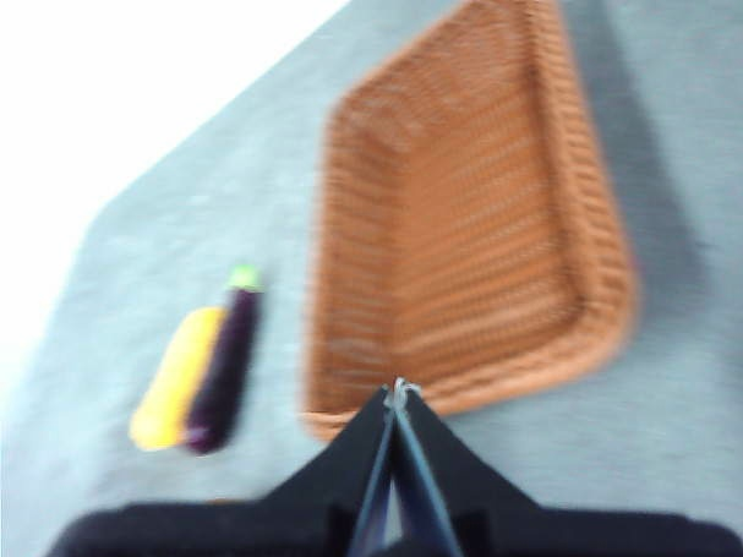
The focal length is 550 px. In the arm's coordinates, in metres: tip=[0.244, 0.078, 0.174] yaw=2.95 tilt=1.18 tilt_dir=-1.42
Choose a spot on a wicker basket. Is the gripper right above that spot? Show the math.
Wicker basket: pixel (474, 278)
Going straight down, the gripper lands at: (638, 548)
Error right in the picture ~ -0.049 m
Error up in the picture ~ 0.158 m
Picture right, in the arm's axes = (cos(yaw), sin(yaw)) = (cos(2.95), sin(2.95)) = (-0.982, 0.190)
Picture up, in the arm's axes = (-sin(yaw), cos(yaw)) = (-0.190, -0.982)
Move = error right * picture right + error up * picture up = -0.049 * (-0.982, 0.190) + 0.158 * (-0.190, -0.982) = (0.018, -0.164) m
Goal = tip + move = (0.244, 0.078) + (0.018, -0.164) = (0.262, -0.086) m
Length of the move = sqrt(0.018**2 + (-0.164)**2) = 0.165 m
Lined up (within 0.02 m)? 0.165 >= 0.02, so no
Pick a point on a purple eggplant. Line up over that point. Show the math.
Purple eggplant: pixel (218, 397)
Going straight down, the gripper lands at: (638, 548)
Error right in the picture ~ -0.290 m
Error up in the picture ~ 0.154 m
Picture right, in the arm's axes = (cos(yaw), sin(yaw)) = (cos(2.95), sin(2.95)) = (-0.982, 0.190)
Picture up, in the arm's axes = (-sin(yaw), cos(yaw)) = (-0.190, -0.982)
Move = error right * picture right + error up * picture up = -0.290 * (-0.982, 0.190) + 0.154 * (-0.190, -0.982) = (0.256, -0.206) m
Goal = tip + move = (0.244, 0.078) + (0.256, -0.206) = (0.500, -0.128) m
Length of the move = sqrt(0.256**2 + (-0.206)**2) = 0.329 m
Lined up before moving (within 0.02 m)? 0.329 >= 0.02, so no
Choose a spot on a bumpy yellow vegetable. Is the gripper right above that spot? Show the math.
Bumpy yellow vegetable: pixel (159, 416)
Going straight down, the gripper lands at: (638, 548)
Error right in the picture ~ -0.328 m
Error up in the picture ~ 0.139 m
Picture right, in the arm's axes = (cos(yaw), sin(yaw)) = (cos(2.95), sin(2.95)) = (-0.982, 0.190)
Picture up, in the arm's axes = (-sin(yaw), cos(yaw)) = (-0.190, -0.982)
Move = error right * picture right + error up * picture up = -0.328 * (-0.982, 0.190) + 0.139 * (-0.190, -0.982) = (0.296, -0.199) m
Goal = tip + move = (0.244, 0.078) + (0.296, -0.199) = (0.540, -0.121) m
Length of the move = sqrt(0.296**2 + (-0.199)**2) = 0.357 m
Lined up (within 0.02 m)? 0.357 >= 0.02, so no
